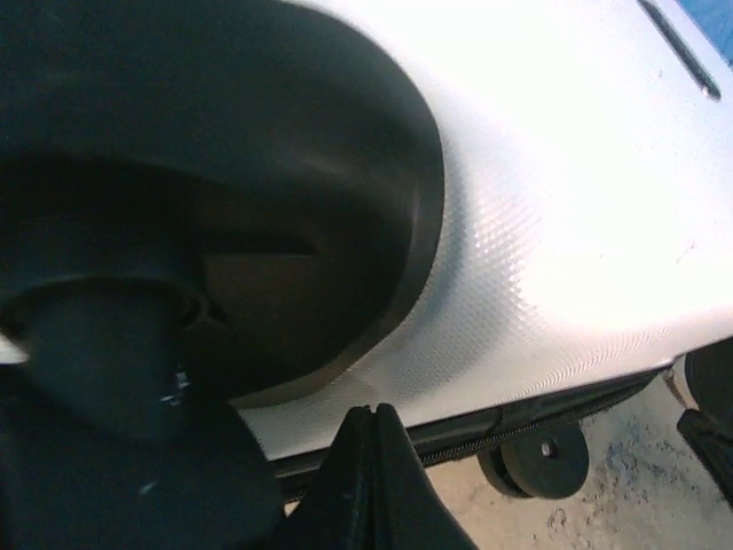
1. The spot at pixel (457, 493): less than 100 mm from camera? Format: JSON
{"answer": false}
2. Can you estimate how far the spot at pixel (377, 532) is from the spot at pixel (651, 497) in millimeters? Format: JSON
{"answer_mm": 406}
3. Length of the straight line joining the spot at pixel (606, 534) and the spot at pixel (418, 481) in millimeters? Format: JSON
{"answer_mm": 342}
